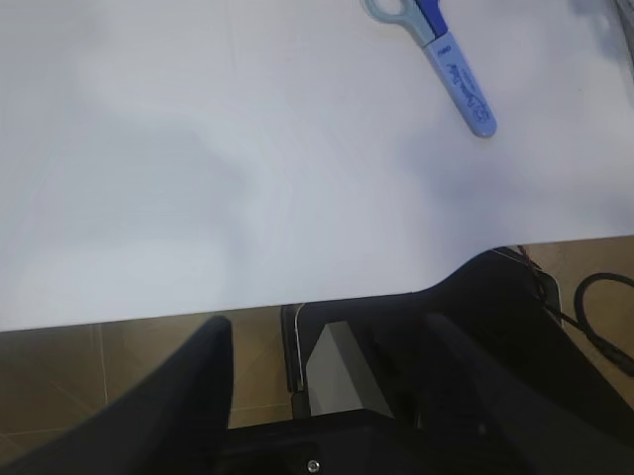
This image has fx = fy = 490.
- In end-effector terms, how much left/right and up/down until the tool tip points at the scissors located at (419, 15)? Use a full sentence.
- The end effector points straight at the scissors located at (419, 15) after shifting 0.058 meters right and 0.083 meters up.
- how far forward must the claw go to be level with the scissors located at (419, 15)
Use a full sentence.
- The scissors located at (419, 15) lie ahead of the gripper tips, along the gripper axis, by 0.220 meters.
